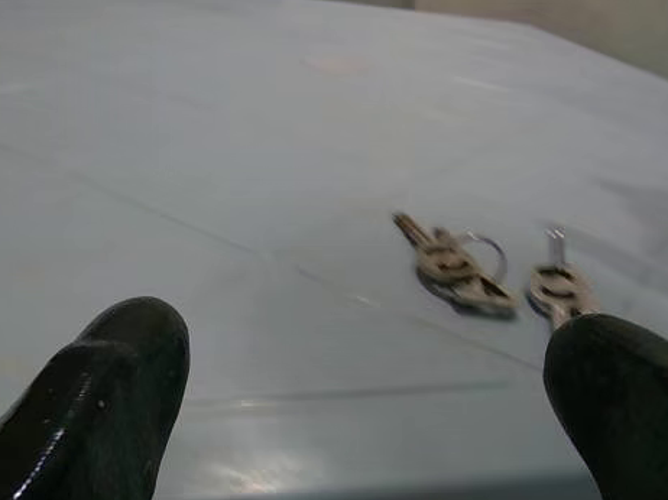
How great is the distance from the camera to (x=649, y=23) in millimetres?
897

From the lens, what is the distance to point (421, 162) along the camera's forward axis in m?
0.313

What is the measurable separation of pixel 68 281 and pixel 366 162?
0.164 m

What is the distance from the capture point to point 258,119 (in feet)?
1.116

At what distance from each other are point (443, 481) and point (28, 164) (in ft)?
0.705

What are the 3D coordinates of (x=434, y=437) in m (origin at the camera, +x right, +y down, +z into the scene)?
(0.026, 0.048, 0.149)

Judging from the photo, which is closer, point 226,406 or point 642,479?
point 642,479

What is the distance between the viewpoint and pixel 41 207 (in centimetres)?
22.1

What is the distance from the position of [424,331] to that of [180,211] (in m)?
0.108

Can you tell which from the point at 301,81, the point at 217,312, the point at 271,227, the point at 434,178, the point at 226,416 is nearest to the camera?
the point at 226,416

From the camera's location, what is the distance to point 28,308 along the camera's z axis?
0.171m

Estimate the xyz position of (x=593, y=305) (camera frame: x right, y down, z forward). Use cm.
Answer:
(9.0, 2.0, 20.5)

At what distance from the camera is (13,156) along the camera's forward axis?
256mm

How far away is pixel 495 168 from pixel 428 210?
7.9 centimetres

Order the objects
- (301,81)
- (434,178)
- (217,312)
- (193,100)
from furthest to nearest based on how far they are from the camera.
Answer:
(301,81) > (193,100) > (434,178) > (217,312)

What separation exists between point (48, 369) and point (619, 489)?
7.7 centimetres

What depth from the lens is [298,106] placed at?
1.220 feet

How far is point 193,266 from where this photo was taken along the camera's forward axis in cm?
20.0

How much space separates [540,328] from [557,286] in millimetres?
24

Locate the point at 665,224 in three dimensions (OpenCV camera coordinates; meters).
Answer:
(0.158, -0.012, 0.281)

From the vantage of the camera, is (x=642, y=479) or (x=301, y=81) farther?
(x=301, y=81)

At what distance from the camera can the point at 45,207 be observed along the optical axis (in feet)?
0.726

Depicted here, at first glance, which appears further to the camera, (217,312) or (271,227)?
(271,227)
